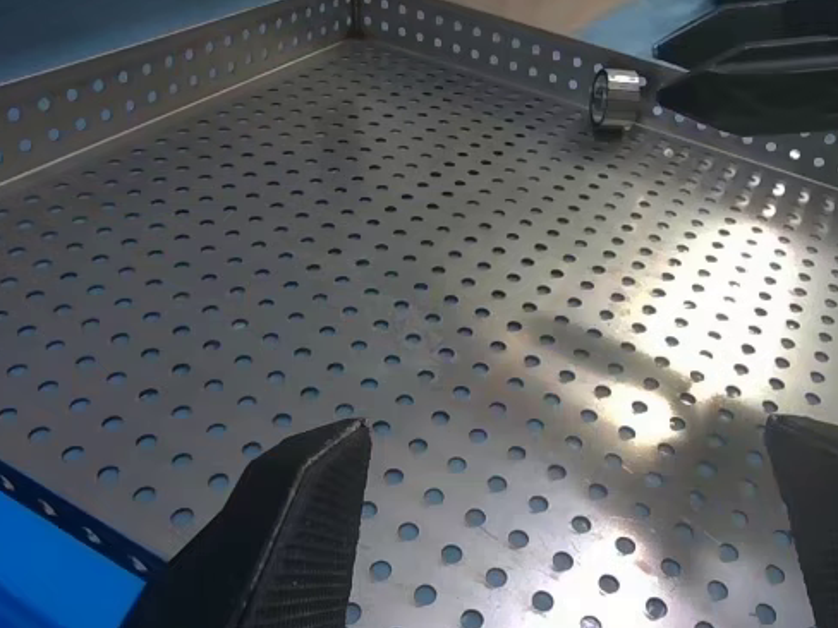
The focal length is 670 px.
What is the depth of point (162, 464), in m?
0.211
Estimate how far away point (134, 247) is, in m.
0.291
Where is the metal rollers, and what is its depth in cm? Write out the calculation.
Location: (617, 98)
Edges: (590, 101), (643, 106)
Apparent span = sqrt((643 - 590)**2 + (106 - 101)**2) = 53 px
Actual span ~ 3.4 cm
Depth = focal length * actual span / apparent span = 670 * 3.4 / 53 = 43.0 cm
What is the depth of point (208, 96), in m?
0.405
